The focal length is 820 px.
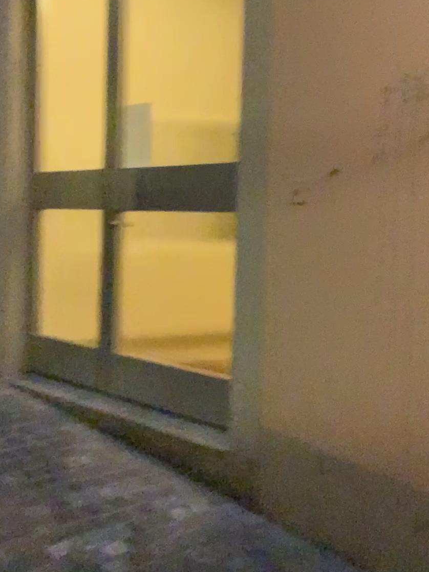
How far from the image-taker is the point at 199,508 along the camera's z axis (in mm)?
2974

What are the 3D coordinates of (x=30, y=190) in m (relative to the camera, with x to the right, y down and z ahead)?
(-1.01, -0.52, 4.49)

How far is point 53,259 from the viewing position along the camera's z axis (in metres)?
4.72

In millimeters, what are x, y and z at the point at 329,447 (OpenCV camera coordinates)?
(383, 534, 2720)

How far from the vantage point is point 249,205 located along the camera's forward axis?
289 cm

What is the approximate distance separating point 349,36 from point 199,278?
1308 millimetres

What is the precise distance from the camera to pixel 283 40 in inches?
111

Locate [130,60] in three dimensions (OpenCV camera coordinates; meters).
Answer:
(-0.40, -1.08, 3.89)

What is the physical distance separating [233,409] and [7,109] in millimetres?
2310

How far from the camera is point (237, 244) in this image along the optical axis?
115 inches

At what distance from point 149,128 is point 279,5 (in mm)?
1150

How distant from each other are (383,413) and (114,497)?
3.46 ft

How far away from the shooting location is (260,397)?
290cm

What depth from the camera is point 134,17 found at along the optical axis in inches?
152

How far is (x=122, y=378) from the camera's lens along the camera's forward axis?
3920 millimetres

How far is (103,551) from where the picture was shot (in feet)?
8.55
